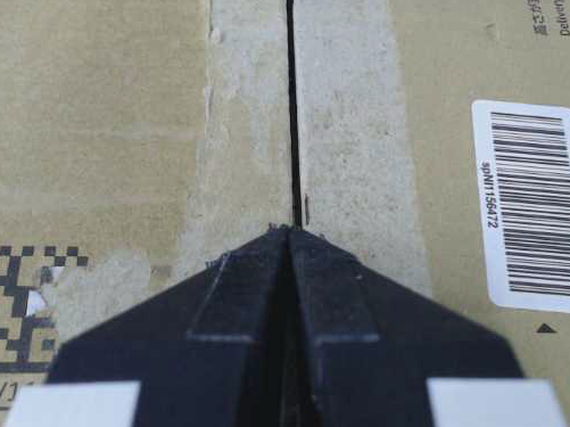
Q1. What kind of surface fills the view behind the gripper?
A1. It is a brown cardboard surface with a narrow dark gap running down it.

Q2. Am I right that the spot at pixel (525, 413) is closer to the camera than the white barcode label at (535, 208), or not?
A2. yep

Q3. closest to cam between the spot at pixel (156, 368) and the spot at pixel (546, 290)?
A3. the spot at pixel (156, 368)

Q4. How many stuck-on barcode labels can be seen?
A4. One

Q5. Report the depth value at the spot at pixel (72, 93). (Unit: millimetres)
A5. approx. 190 mm

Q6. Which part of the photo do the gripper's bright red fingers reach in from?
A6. The fingers are black rather than bright red, and they reach in from the bottom.

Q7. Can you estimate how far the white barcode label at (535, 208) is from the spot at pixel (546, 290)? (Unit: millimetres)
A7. approx. 22 mm

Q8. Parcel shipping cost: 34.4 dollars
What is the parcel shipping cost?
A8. The parcel shipping cost is 34.4 dollars.

